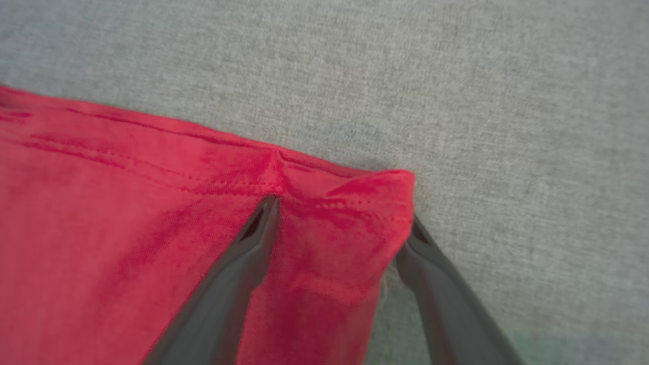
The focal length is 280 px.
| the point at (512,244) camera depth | 4.3 inches. |
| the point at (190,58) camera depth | 5.0 inches. |
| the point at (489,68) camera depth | 4.5 inches. |
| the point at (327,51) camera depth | 4.7 inches. |
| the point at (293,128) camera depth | 4.7 inches. |
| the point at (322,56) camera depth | 4.7 inches. |
